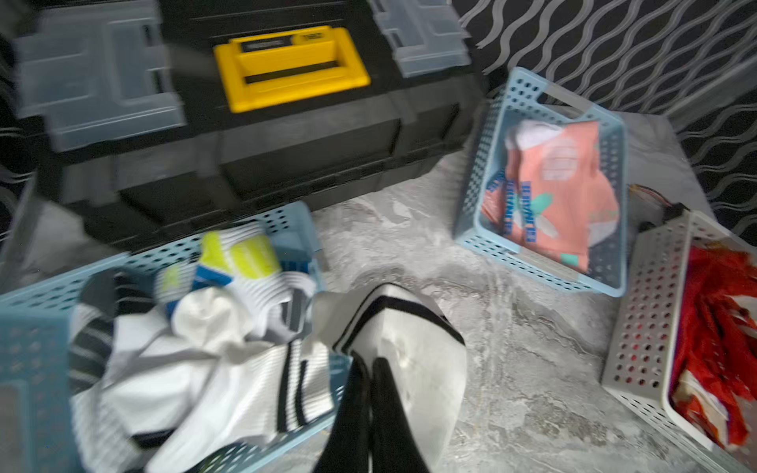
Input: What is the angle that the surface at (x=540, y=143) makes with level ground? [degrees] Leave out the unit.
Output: 59
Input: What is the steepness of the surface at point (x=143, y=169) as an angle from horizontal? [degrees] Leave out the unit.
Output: 33
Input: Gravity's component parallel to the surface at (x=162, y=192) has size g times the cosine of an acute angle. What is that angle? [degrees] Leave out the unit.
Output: 6
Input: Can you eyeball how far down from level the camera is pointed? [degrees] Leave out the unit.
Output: 69
